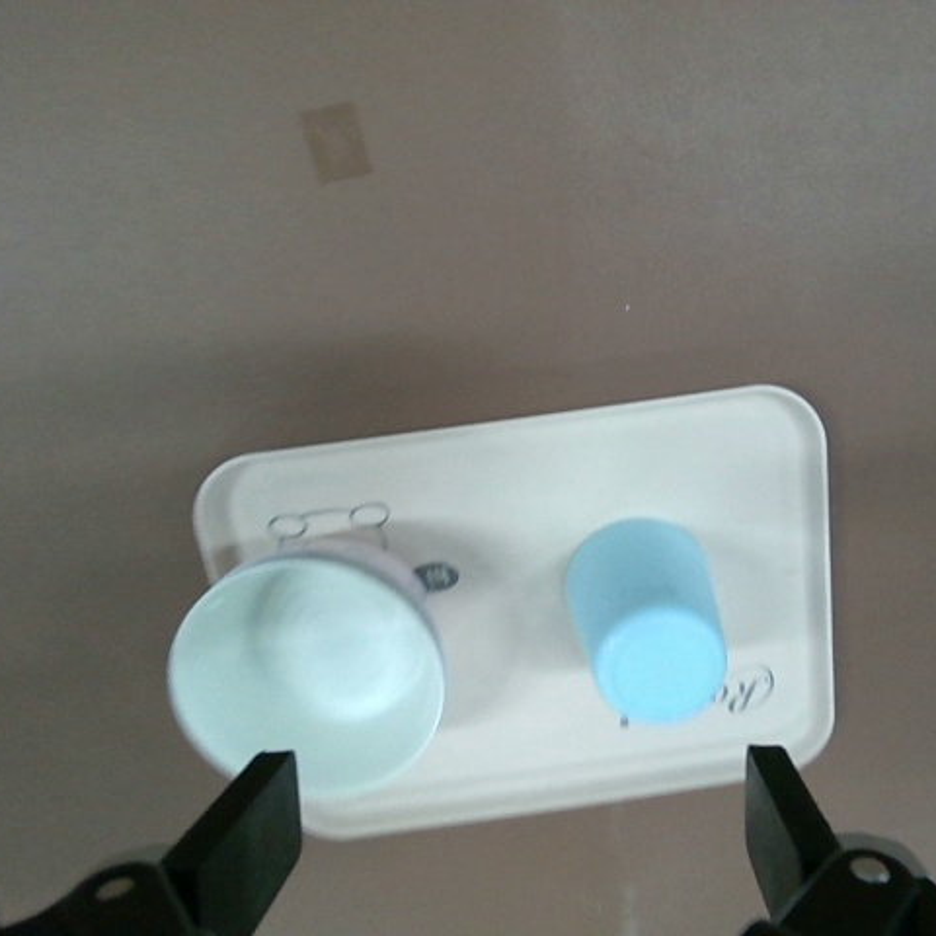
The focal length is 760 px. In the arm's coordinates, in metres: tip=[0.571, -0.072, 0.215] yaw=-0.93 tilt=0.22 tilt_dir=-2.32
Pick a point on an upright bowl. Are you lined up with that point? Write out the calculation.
Upright bowl: pixel (309, 669)
Spot straight below the gripper: (533, 469)
Offset right in the picture ~ -0.115 m
Offset up in the picture ~ -0.095 m
Picture right, in the arm's axes = (cos(yaw), sin(yaw)) = (cos(-0.93), sin(-0.93)) = (0.598, -0.802)
Picture up, in the arm's axes = (-sin(yaw), cos(yaw)) = (0.802, 0.598)
Move = offset right * picture right + offset up * picture up = -0.115 * (0.598, -0.802) + (-0.095) * (0.802, 0.598) = (-0.145, 0.035) m
Target = tip + move = (0.571, -0.072) + (-0.145, 0.035) = (0.426, -0.037) m
Distance to move = sqrt((-0.145)**2 + 0.035**2) = 0.149 m
Lined up (within 0.02 m)? 0.149 >= 0.02, so no
